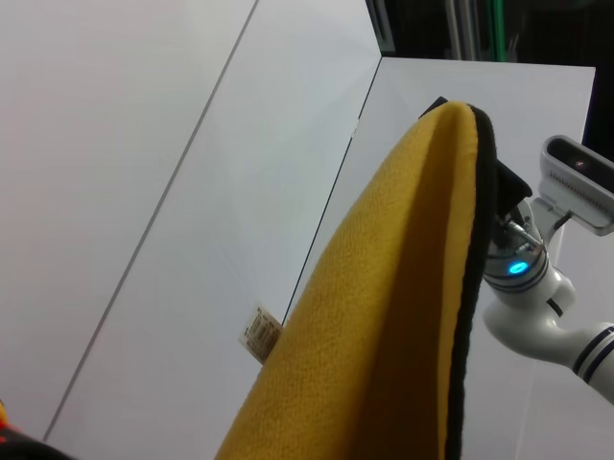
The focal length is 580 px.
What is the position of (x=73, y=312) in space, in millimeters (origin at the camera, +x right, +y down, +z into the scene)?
(-231, 82, 599)

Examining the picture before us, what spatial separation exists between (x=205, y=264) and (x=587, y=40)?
3092mm

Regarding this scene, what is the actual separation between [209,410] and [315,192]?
419 millimetres

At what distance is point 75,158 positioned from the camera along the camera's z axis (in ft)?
1.884

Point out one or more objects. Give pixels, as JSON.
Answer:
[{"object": "blue light", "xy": [518, 268]}]

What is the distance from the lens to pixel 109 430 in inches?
26.43

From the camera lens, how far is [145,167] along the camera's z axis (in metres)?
0.660

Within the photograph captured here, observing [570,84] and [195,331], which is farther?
[570,84]

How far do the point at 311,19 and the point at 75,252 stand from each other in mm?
564

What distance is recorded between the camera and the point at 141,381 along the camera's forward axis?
0.707 m

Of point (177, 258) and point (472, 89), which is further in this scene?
point (472, 89)

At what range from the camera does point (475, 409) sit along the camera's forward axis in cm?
86.0

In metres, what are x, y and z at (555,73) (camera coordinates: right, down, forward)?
(0.470, -0.295, 1.089)

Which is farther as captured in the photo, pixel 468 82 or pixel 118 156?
pixel 468 82

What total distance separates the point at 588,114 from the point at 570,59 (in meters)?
2.541

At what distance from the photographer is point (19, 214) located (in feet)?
1.739

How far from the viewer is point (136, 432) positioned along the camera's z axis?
2.340ft

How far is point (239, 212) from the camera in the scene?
33.19 inches
